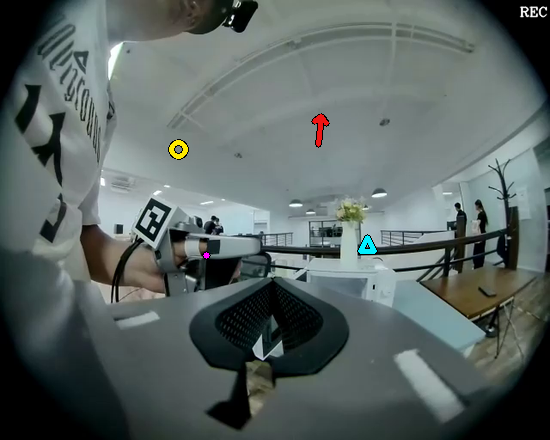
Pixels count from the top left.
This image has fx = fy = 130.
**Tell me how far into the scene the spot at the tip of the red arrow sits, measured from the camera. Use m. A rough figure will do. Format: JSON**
{"answer_m": 2.2}

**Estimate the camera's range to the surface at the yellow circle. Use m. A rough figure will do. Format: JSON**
{"answer_m": 2.3}

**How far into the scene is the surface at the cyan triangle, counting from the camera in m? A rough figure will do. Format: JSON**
{"answer_m": 5.6}

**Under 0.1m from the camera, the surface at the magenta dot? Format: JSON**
{"answer": false}

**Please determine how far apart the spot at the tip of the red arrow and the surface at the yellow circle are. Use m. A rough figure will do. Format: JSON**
{"answer_m": 3.2}

